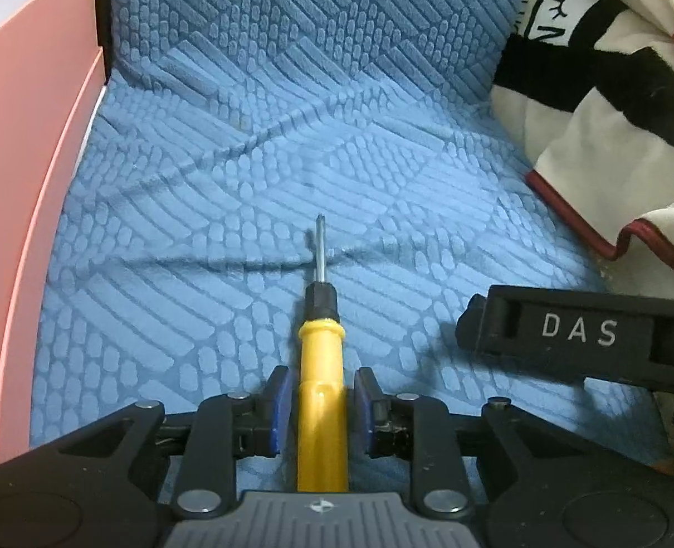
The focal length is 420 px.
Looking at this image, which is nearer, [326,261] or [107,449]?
[107,449]

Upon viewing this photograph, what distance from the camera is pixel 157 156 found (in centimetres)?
24.5

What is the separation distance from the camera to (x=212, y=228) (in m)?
0.218

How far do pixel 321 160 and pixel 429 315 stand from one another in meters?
0.127

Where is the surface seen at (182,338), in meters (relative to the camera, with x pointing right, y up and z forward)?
(-0.069, -0.028, 0.180)

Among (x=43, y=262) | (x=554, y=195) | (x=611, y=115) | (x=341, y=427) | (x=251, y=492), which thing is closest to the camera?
(x=251, y=492)

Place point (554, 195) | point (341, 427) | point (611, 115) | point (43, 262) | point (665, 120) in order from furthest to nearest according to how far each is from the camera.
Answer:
1. point (554, 195)
2. point (611, 115)
3. point (665, 120)
4. point (43, 262)
5. point (341, 427)

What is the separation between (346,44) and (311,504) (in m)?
0.356

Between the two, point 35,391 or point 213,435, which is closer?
point 213,435

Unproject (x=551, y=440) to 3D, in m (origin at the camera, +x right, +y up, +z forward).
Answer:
(0.046, -0.035, 0.077)

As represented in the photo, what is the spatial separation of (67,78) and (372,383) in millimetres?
258

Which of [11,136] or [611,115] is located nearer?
[11,136]

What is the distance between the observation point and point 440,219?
257 mm

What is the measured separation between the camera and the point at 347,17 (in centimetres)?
31.3

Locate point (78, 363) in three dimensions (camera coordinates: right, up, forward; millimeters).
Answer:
(-114, -39, 160)

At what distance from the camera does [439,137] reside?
1.056 feet

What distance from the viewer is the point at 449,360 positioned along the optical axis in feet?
0.628

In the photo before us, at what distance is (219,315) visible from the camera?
0.190m

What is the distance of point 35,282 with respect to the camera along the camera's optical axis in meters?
0.158

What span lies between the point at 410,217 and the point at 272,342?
0.387 feet

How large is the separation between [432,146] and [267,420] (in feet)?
0.883

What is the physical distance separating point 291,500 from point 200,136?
10.07 inches

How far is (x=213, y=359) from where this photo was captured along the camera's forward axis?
177 millimetres
